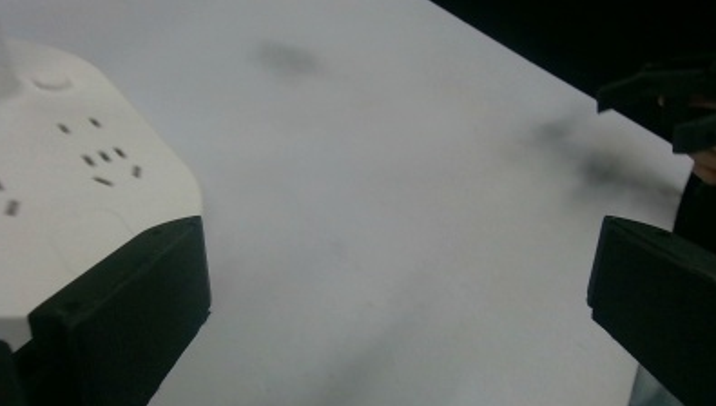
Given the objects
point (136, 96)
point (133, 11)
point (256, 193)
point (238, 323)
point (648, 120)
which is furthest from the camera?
point (648, 120)

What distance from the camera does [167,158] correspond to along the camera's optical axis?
0.184 meters

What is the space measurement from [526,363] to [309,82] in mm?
262

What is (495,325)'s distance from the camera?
8.40 inches

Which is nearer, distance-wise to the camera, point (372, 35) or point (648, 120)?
point (372, 35)

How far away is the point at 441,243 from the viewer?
0.246 m

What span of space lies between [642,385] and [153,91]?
13.66 inches

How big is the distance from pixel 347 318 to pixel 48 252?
12.2 cm

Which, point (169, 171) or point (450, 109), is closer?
point (169, 171)

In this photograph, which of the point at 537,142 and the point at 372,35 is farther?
the point at 372,35

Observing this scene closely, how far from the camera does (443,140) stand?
33.7cm

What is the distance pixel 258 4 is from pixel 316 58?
111 mm

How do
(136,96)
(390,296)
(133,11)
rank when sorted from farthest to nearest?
(133,11) → (136,96) → (390,296)

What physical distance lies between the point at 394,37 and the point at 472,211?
0.287 m

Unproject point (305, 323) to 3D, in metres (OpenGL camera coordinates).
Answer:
(-0.024, -0.055, -0.180)

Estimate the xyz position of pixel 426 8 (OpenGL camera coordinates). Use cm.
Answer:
(10.7, 30.3, -60.5)

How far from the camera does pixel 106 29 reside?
11.60 inches

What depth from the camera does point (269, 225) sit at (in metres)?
0.214

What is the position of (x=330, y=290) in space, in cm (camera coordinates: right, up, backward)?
(-1.3, -4.4, -19.7)

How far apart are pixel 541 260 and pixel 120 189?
25.0 cm

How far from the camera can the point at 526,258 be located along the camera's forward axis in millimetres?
262

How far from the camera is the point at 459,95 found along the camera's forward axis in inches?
16.35

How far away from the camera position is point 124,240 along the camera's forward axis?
5.81 inches
